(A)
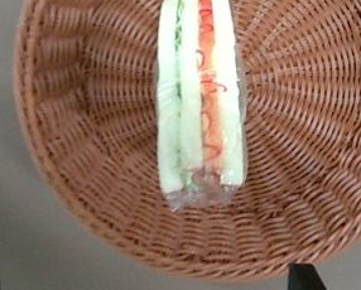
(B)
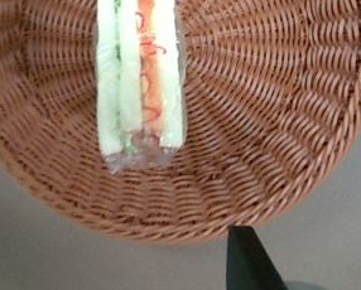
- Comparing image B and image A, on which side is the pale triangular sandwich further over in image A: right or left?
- right
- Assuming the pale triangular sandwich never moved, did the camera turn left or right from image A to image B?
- right
